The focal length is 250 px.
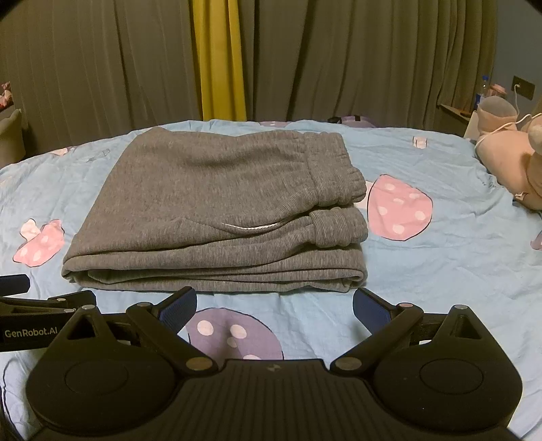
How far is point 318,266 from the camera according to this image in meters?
0.211

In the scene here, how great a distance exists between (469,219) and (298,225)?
270 mm

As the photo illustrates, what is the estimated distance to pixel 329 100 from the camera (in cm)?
111.4

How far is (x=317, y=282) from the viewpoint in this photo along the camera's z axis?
0.710 feet

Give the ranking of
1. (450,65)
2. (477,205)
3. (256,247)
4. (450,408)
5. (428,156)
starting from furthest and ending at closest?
(450,65), (428,156), (477,205), (256,247), (450,408)

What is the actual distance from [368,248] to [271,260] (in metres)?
0.122

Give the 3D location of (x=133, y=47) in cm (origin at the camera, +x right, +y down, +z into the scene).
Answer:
(-69.8, -90.7, 85.1)

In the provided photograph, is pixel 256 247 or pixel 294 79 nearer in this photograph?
pixel 256 247

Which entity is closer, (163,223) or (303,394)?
(303,394)

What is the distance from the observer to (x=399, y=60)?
922mm

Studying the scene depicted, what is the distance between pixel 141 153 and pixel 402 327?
0.354 metres

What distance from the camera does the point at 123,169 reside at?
0.293m

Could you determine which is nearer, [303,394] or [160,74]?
[303,394]

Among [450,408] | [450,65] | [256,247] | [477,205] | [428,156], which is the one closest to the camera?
[450,408]

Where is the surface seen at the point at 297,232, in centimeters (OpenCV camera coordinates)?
(2.0, 0.1, 21.7)

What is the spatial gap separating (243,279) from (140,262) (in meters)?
0.093

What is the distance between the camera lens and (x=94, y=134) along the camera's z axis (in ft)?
3.743

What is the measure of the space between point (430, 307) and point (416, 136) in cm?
47.0

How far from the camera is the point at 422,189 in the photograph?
0.338 metres

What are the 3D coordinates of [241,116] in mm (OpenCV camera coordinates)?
(-158, -538, 1097)

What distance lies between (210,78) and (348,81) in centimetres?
65.9

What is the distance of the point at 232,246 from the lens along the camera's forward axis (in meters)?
0.204

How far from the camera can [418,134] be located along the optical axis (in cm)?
51.7
